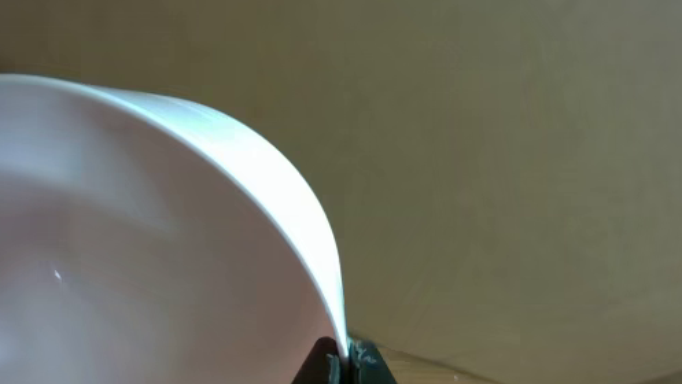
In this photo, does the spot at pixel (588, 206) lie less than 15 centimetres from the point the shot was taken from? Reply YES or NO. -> NO.
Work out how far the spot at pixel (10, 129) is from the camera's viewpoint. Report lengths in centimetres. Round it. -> About 10 centimetres.
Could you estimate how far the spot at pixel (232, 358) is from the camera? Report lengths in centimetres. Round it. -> About 13 centimetres.
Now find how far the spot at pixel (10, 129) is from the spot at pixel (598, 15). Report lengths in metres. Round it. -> About 0.25 metres.
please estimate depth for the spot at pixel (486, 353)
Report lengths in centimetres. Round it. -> About 63 centimetres.
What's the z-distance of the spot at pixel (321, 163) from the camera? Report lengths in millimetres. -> About 284 millimetres.
